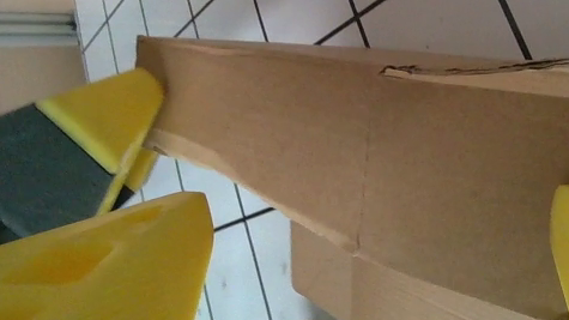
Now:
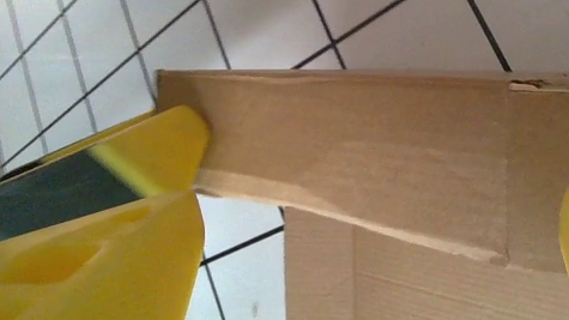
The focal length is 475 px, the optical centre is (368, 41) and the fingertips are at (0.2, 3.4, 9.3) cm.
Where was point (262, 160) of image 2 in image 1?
[195, 124]
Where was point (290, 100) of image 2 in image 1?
[220, 70]
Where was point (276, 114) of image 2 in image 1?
[209, 83]
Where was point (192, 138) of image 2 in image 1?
[144, 99]
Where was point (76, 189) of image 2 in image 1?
[23, 138]
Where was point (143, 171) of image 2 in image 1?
[87, 126]
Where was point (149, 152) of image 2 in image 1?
[95, 109]
